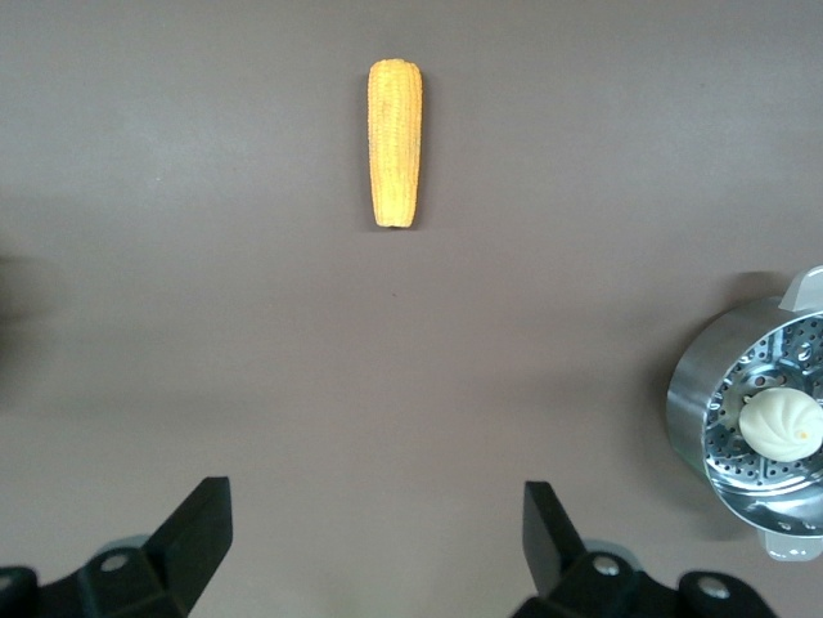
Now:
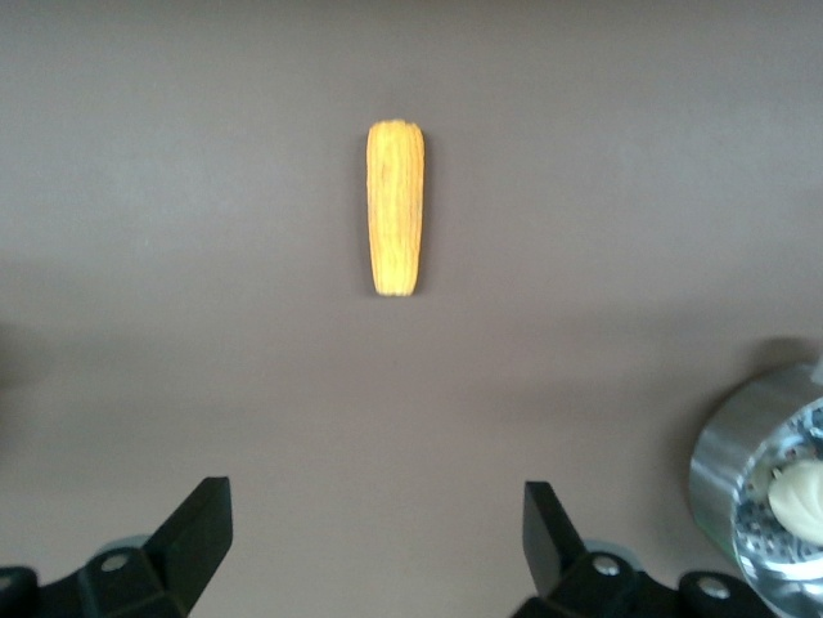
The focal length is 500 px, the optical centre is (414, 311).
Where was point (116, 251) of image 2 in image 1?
[129, 187]
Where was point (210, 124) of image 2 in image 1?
[218, 63]
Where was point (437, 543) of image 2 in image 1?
[433, 466]
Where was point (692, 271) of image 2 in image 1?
[673, 208]
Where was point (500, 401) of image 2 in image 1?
[493, 331]
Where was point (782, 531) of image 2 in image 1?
[750, 452]
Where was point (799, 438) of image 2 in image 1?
[768, 367]
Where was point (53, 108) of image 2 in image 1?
[66, 46]
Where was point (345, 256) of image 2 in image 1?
[347, 192]
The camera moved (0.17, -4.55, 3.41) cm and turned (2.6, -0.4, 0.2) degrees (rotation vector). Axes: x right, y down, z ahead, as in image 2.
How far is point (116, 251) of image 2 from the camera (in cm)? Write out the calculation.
In image 1: (129, 187)
Lens distortion: small
With the camera's turn undone = (129, 187) rotated by (-2.6, 0.4, -0.2) degrees = (136, 212)
Shift in y = 212 - 251 = -39 px
Pixels from centre = 212 - 311 = -99 px
Depth = (focal length · move down - pixels from centre · move ahead) / shift = (500 · (-4.55) - (-99) · 3.41) / (-39) = (-2275 - (-337.59)) / (-39) = -1937.41 / (-39) = 49.7 cm
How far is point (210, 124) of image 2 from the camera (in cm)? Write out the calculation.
In image 1: (218, 63)
Lens distortion: small
With the camera's turn undone = (218, 63) rotated by (-2.6, 0.4, -0.2) degrees = (225, 92)
Shift in y = 92 - 124 = -32 px
Pixels from centre = 92 - 311 = -219 px
Depth = (focal length · move down - pixels from centre · move ahead) / shift = (500 · (-4.55) - (-219) · 3.41) / (-32) = (-2275 - (-746.79)) / (-32) = -1528.21 / (-32) = 47.8 cm
